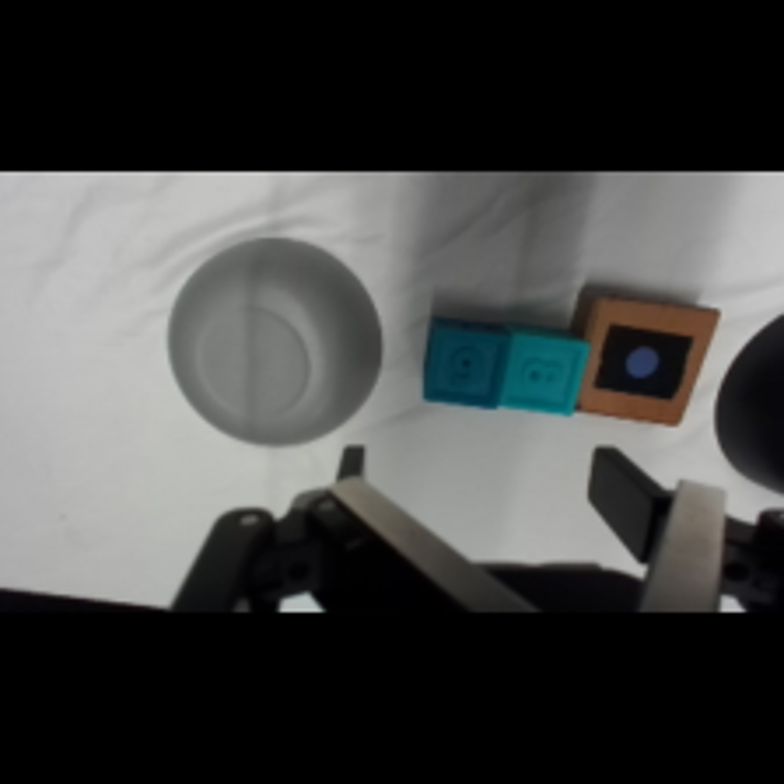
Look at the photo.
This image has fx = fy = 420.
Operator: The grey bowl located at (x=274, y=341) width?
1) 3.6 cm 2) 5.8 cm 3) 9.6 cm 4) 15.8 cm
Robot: 4
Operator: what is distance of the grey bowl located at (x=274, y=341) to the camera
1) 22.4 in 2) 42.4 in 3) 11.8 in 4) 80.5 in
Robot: 3
